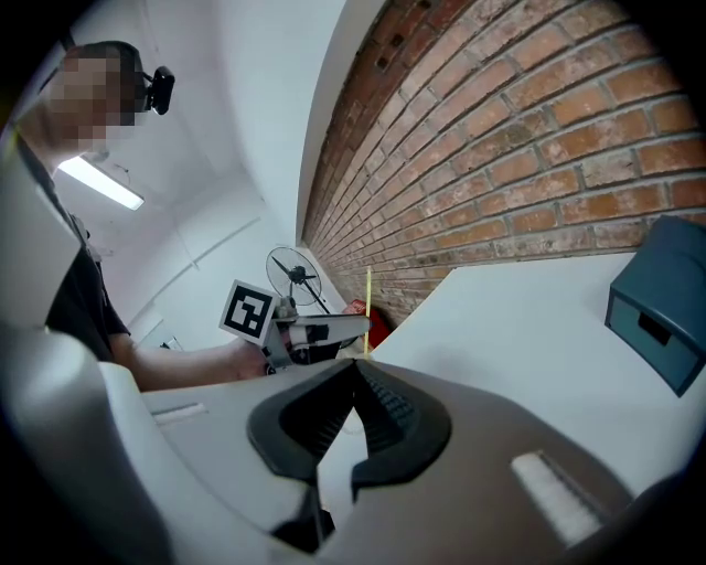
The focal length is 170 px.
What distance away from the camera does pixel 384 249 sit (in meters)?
0.824

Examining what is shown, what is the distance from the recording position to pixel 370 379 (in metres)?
0.087

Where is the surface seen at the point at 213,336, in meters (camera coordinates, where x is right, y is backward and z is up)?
(-2.195, -2.035, -0.852)

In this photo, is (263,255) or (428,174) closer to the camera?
(428,174)

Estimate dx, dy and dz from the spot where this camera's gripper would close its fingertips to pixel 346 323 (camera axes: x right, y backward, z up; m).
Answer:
(-0.004, -0.105, -0.003)

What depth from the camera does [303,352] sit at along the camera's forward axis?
8.45 inches

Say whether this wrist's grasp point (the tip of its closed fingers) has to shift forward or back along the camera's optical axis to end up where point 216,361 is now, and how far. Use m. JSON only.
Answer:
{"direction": "forward", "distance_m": 0.048}

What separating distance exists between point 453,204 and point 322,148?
0.671 metres

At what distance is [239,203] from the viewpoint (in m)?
2.126

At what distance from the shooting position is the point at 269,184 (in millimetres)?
1368

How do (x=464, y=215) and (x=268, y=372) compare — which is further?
(x=464, y=215)

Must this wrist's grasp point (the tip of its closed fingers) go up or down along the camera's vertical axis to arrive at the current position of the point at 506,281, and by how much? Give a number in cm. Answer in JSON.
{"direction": "up", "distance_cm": 5.1}

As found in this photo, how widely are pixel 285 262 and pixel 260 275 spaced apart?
0.704 metres

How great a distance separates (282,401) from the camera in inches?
2.27

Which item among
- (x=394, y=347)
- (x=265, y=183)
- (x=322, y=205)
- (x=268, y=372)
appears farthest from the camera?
(x=265, y=183)

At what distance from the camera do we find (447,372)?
0.231m

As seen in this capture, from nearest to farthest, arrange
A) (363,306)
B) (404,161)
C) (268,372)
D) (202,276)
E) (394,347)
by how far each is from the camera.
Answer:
(268,372) → (394,347) → (404,161) → (363,306) → (202,276)

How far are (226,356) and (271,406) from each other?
16.8cm

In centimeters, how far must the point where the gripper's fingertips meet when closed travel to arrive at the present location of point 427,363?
23.9

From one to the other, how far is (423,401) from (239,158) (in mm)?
3236

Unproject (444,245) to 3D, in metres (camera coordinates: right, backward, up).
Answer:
(0.291, -0.502, 0.117)

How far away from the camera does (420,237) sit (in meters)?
0.570

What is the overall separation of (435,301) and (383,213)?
41.8 cm

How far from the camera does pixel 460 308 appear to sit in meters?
0.340

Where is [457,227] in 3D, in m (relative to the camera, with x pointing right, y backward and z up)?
(0.294, -0.424, 0.154)

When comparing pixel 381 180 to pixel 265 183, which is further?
pixel 265 183

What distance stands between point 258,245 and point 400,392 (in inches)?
106.37
